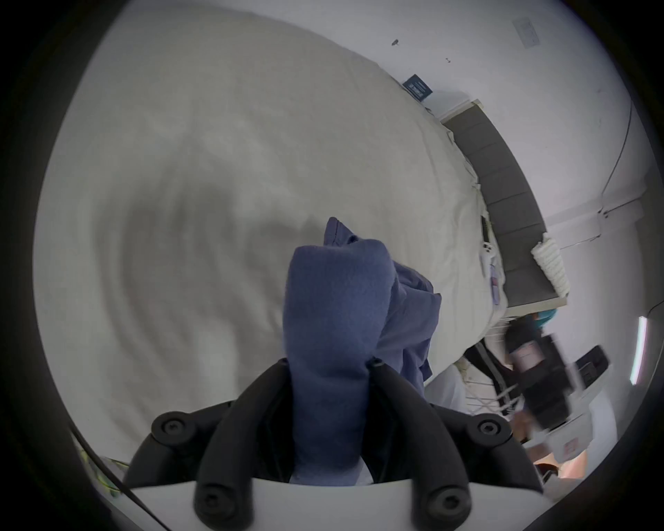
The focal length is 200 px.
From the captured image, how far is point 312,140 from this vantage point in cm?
21.1

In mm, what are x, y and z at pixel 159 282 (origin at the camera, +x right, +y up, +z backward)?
(-120, -12, -101)

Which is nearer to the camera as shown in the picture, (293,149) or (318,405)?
(318,405)

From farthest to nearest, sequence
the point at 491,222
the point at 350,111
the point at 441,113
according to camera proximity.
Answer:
the point at 441,113 → the point at 491,222 → the point at 350,111

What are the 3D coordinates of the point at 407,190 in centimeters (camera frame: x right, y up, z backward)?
(13.7, 13.9, -32.5)

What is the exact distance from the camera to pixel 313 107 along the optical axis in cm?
22.8

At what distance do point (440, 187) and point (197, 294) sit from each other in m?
0.548

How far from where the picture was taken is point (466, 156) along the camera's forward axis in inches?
30.18

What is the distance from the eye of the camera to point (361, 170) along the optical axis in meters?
0.254

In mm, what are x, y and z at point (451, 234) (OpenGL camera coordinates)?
(279, 75, -406)

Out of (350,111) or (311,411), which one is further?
(350,111)

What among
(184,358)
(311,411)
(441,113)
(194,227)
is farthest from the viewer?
(441,113)

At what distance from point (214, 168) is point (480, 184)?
42.44 inches

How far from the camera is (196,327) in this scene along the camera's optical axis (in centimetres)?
11.2

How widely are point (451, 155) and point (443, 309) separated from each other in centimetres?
69.6

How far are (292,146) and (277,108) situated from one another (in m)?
0.068

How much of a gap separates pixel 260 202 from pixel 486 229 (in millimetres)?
873

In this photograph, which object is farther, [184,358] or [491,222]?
[491,222]

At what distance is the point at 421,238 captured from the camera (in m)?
0.314

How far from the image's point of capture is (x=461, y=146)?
2.612 feet

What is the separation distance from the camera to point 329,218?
0.639 ft

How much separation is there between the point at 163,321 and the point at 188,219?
78mm

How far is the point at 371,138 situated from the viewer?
0.298m
